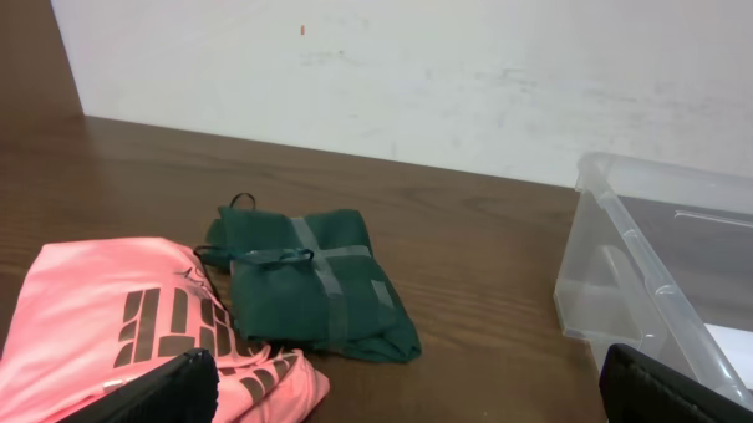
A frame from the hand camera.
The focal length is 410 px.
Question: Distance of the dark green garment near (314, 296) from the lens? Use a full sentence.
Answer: The dark green garment near (314, 296) appears at a camera distance of 27.6 centimeters.

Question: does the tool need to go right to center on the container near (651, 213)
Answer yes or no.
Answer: yes

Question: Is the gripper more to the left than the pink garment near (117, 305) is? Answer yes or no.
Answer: no

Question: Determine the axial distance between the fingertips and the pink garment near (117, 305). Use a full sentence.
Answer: Along the tool axis, the pink garment near (117, 305) sits beyond the tool tip by 13.5 centimeters.

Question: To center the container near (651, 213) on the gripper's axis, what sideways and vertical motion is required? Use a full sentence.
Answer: The sideways and vertical offset from the gripper's axis to the container near (651, 213) is 22.0 centimeters to the right and 7.5 centimeters down.

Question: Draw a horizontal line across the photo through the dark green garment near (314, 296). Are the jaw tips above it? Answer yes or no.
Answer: No.

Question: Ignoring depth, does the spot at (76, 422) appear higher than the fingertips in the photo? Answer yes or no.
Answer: No.

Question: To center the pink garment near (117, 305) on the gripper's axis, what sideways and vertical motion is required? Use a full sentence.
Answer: To center the pink garment near (117, 305) on the tool axis, the gripper moves 18.0 centimeters to the left and 8.6 centimeters down.

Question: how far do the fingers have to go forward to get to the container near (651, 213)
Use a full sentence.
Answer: In the pointing direction, the distance still to close between the jaws and the container near (651, 213) is 25.2 centimeters.

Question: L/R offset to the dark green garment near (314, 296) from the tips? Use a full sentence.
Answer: The lateral move that lines the hand up with the dark green garment near (314, 296) is 5.9 centimeters to the left.

